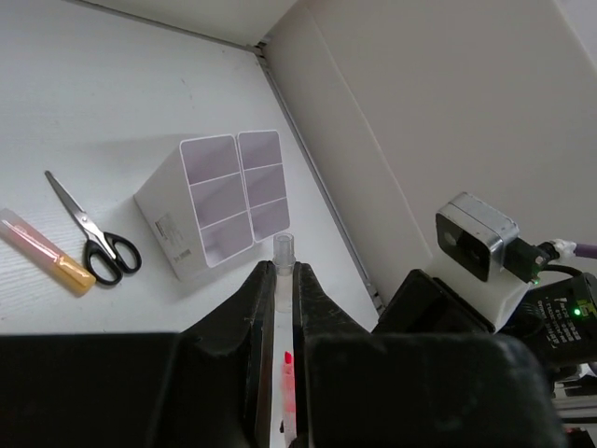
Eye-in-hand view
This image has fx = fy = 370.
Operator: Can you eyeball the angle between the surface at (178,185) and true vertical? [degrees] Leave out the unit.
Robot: 1
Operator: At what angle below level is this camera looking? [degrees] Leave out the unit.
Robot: 37
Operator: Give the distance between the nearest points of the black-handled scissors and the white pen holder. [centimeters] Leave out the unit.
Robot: 4.0
